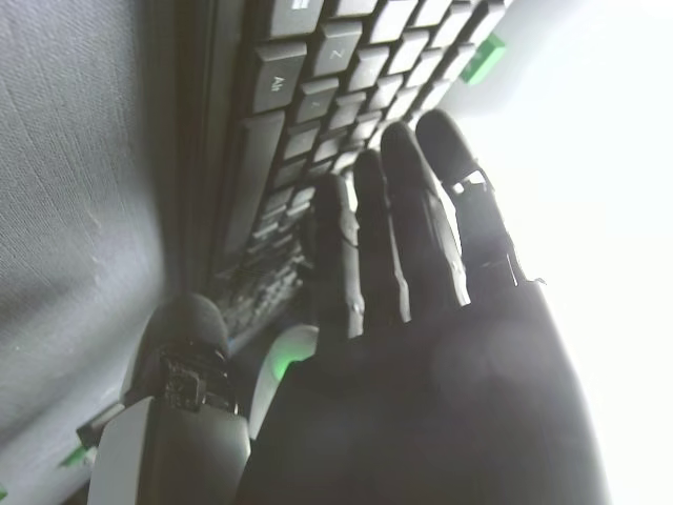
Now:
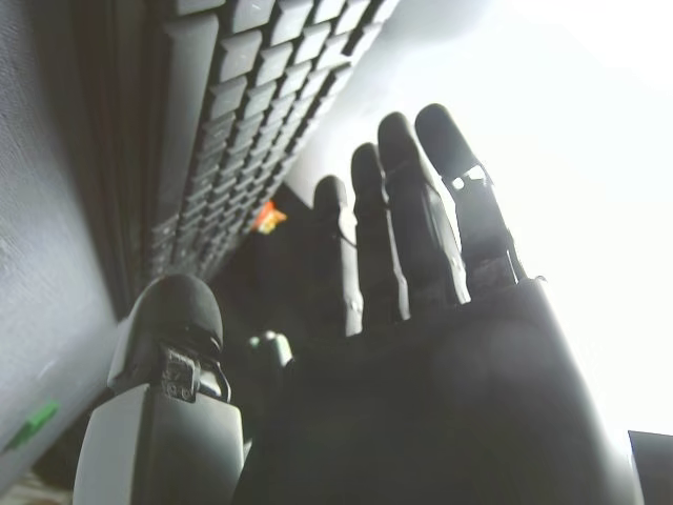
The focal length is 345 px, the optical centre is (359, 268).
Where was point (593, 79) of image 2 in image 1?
[646, 157]
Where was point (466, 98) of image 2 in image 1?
[514, 173]
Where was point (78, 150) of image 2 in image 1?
[165, 210]
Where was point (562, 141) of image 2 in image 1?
[616, 216]
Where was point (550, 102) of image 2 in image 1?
[601, 178]
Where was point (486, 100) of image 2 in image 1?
[535, 175]
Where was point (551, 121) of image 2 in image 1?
[603, 196]
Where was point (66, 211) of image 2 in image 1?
[149, 257]
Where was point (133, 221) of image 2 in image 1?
[199, 268]
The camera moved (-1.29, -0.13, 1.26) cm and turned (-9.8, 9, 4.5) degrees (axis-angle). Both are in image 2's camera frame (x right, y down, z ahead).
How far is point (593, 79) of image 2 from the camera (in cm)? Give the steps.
Match in image 1: (646, 157)
Lens distortion: small
With the camera's turn undone = (646, 157) rotated by (9.8, -9, -4.5) degrees = (570, 84)
Disparity in x = 570 - 593 = -23 px
Pixels from centre = 570 - 359 = 211 px
Depth = (focal length * move right - pixels from centre * move ahead) / disparity = (345 * (-1.29) - 211 * 1.26) / (-23) = (-445.05 - 265.86) / (-23) = -710.91 / (-23) = 30.9 cm
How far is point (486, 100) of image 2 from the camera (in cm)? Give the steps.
Match in image 1: (535, 175)
Lens distortion: small
With the camera's turn undone = (535, 175) rotated by (9.8, -9, -4.5) degrees = (470, 105)
Disparity in x = 470 - 486 = -16 px
Pixels from centre = 470 - 359 = 111 px
Depth = (focal length * move right - pixels from centre * move ahead) / disparity = (345 * (-1.29) - 111 * 1.26) / (-16) = (-445.05 - 139.86) / (-16) = -584.91 / (-16) = 36.6 cm
